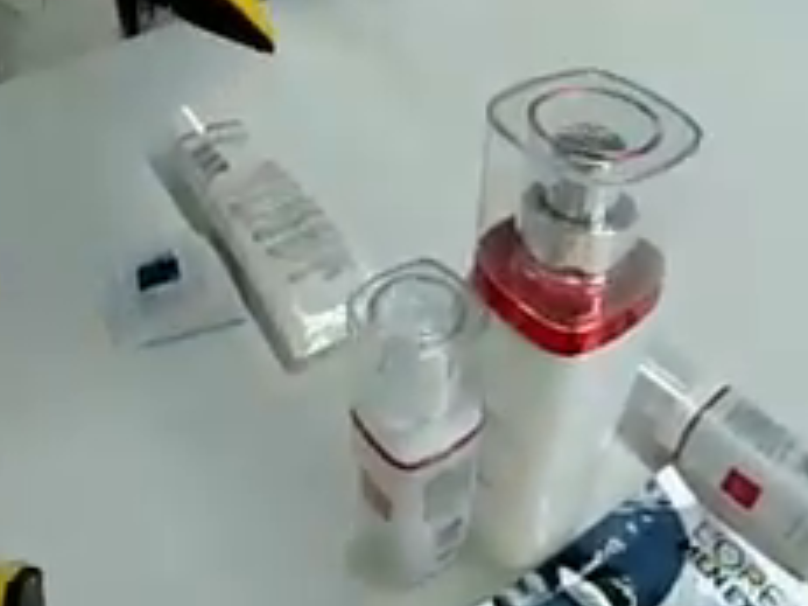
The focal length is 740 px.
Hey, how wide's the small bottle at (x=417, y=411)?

3.4 cm

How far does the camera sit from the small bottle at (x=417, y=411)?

17.3 cm

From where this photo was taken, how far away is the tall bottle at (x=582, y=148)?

14.1 cm

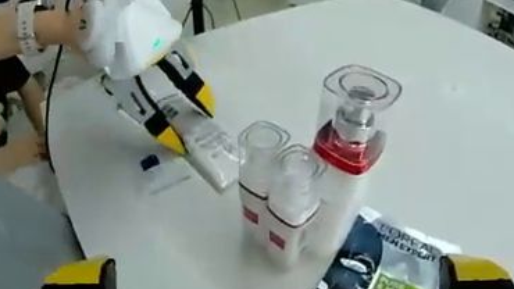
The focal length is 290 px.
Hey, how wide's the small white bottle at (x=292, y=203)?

3.2 cm

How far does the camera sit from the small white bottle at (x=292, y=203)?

17.2 cm

